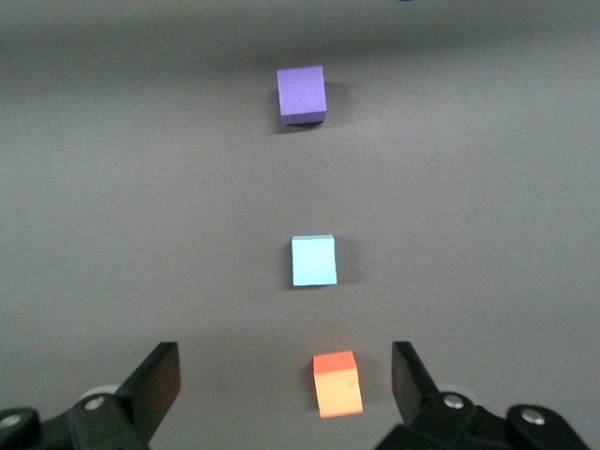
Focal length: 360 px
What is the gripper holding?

The gripper isn't holding anything.

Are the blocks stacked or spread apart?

Spread apart

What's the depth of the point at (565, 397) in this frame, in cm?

55.5 cm

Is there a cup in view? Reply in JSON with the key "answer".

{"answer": "no"}

